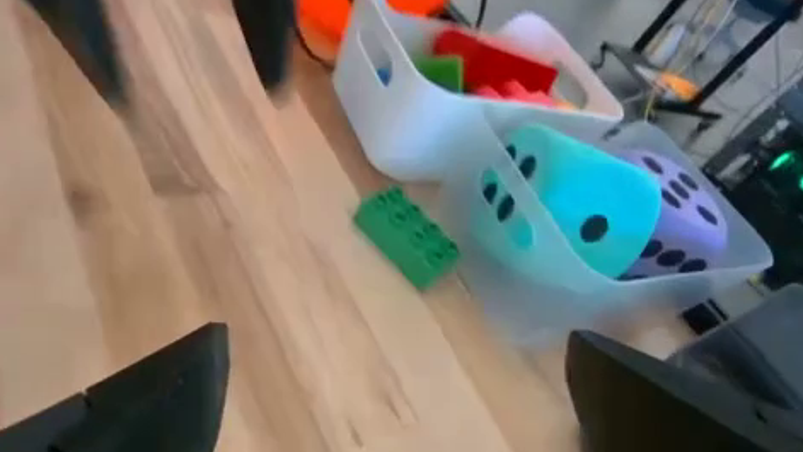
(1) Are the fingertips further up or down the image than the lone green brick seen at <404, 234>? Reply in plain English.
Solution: In the image, the fingertips appear further down.
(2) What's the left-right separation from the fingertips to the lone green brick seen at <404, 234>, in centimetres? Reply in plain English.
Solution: The sideways correction needed to align the end effector with the lone green brick seen at <404, 234> is 2.3 centimetres right.
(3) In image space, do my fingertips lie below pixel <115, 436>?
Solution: No.
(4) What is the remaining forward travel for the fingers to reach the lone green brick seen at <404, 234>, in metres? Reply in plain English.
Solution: The approach-axis offset between the TCP and the lone green brick seen at <404, 234> is 0.221 metres.
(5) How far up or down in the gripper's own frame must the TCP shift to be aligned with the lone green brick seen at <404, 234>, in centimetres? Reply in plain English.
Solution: The up/down offset of the lone green brick seen at <404, 234> from the tool axis, in the gripper's frame, is 5.0 centimetres down.
